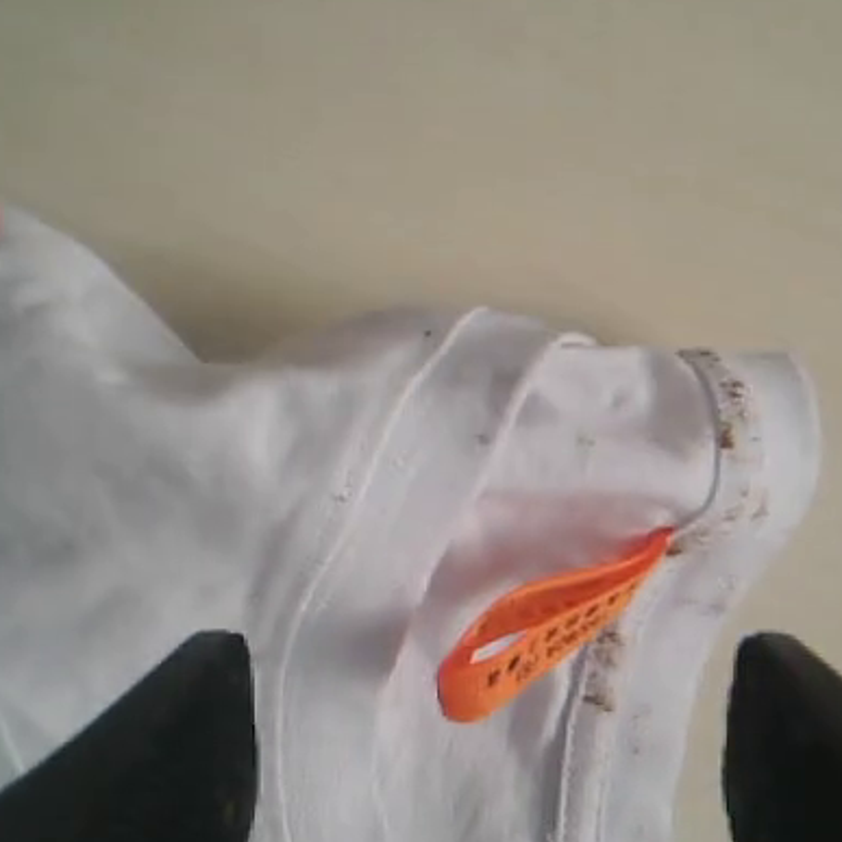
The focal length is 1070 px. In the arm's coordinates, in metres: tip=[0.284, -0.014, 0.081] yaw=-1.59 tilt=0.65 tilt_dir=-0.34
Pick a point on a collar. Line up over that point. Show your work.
Collar: pixel (351, 479)
Spot straight below the gripper: (374, 702)
Error right in the image ≈ -0.011 m
Error up in the image ≈ 0.036 m
Image right, in the arm's axes = (cos(yaw), sin(yaw)) = (cos(-1.59), sin(-1.59)) = (-0.019, -1.000)
Image up, in the arm's axes = (-sin(yaw), cos(yaw)) = (1.000, -0.019)
Move = error right * image right + error up * image up = -0.011 * (-0.019, -1.000) + 0.036 * (1.000, -0.019) = (0.036, 0.010) m
New position = tip + move = (0.284, -0.014) + (0.036, 0.010) = (0.320, -0.004) m
Length of the move = sqrt(0.036^2 + 0.010^2) = 0.037 m
Lined up before the move (within 0.02 m)? 0.037 >= 0.02, so no
